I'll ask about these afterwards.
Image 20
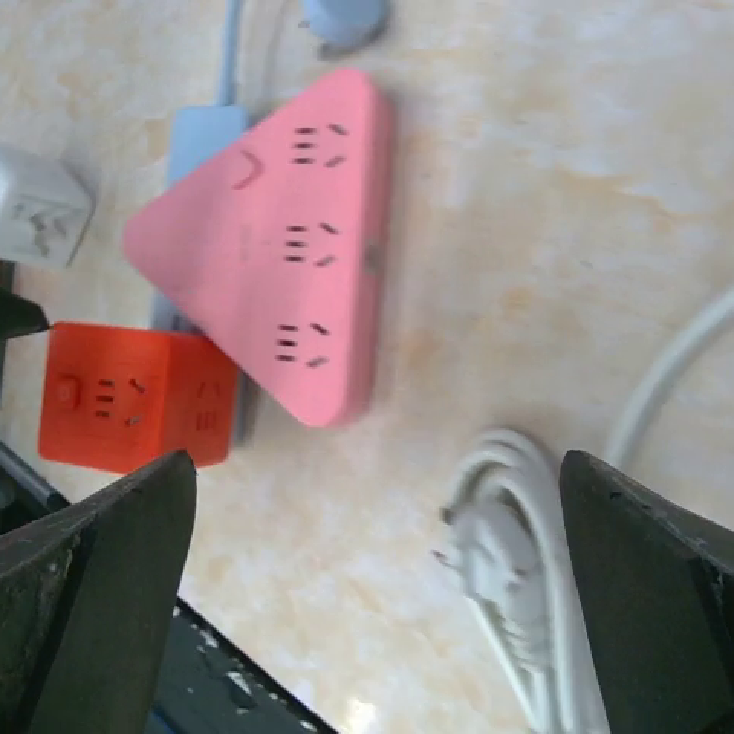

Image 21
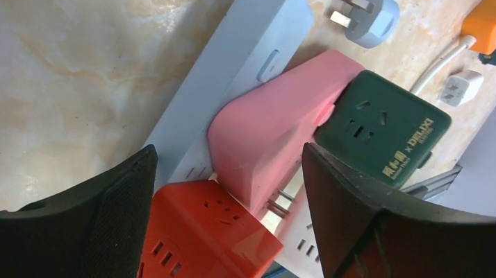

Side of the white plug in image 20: left.
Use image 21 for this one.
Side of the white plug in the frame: right.
